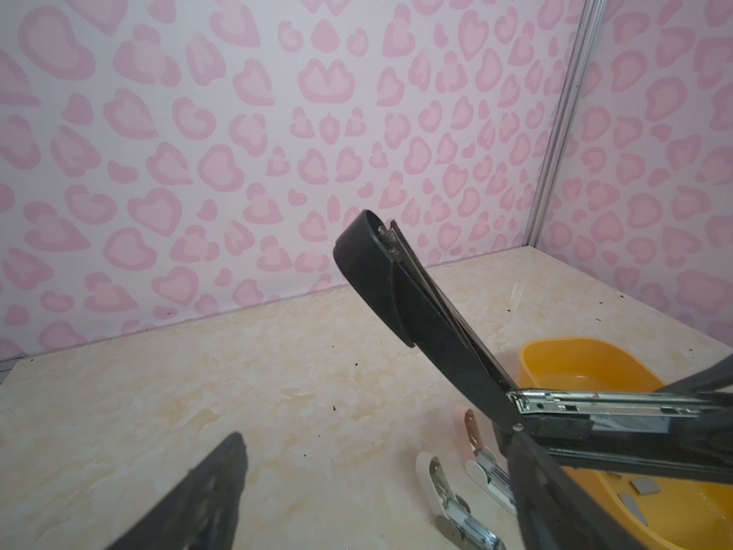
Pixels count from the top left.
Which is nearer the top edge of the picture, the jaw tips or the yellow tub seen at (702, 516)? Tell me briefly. The jaw tips are nearer the top of the picture than the yellow tub seen at (702, 516).
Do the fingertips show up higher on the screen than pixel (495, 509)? Yes.
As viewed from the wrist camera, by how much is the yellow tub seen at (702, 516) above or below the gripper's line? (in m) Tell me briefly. You need 0.260 metres down.
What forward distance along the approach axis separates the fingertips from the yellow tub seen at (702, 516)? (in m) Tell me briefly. That'd be 0.112 metres.
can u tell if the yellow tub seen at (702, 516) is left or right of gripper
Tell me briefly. It's right for the yellow tub seen at (702, 516).
